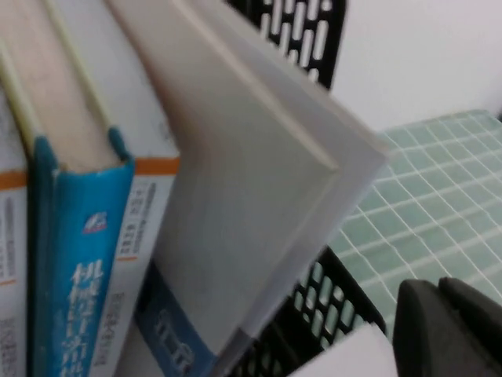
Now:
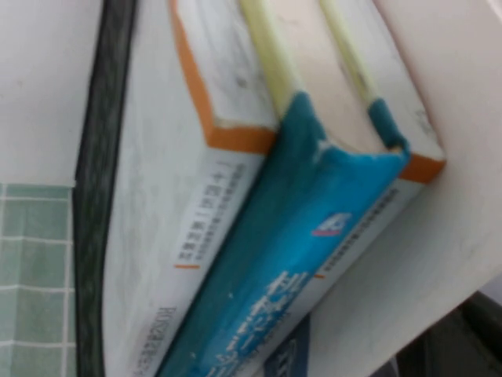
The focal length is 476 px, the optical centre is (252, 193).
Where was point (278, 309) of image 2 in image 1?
[95, 293]
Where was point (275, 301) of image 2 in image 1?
[86, 288]
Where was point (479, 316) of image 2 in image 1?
on the gripper
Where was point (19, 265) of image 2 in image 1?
out of view
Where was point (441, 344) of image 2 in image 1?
on the gripper
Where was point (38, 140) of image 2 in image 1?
out of view
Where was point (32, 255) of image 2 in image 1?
out of view
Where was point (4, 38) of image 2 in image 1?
out of view
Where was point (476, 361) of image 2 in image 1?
on the gripper
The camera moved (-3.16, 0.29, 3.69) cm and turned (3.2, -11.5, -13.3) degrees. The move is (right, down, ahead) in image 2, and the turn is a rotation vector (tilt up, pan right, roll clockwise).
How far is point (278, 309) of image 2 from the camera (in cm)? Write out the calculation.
In image 1: (95, 293)
Lens distortion: small
Without the rotation = (95, 293) rotated by (-3.2, 11.5, 13.3) degrees = (173, 289)
Parallax in x = 173 - 278 = -105 px
Pixels from centre = 173 - 252 = -79 px
Depth = (focal length * move right - pixels from centre * move ahead) / parallax = (476 * (-3.16) - (-79) * 3.69) / (-105) = (-1504.16 - (-291.51)) / (-105) = -1212.65 / (-105) = 11.5 cm
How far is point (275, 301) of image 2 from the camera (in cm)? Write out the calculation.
In image 1: (86, 288)
Lens distortion: small
Without the rotation = (86, 288) rotated by (-3.2, 11.5, 13.3) degrees = (166, 282)
Parallax in x = 166 - 275 = -109 px
Pixels from centre = 166 - 252 = -86 px
Depth = (focal length * move right - pixels from centre * move ahead) / parallax = (476 * (-3.16) - (-86) * 3.69) / (-109) = (-1504.16 - (-317.34)) / (-109) = -1186.82 / (-109) = 10.9 cm
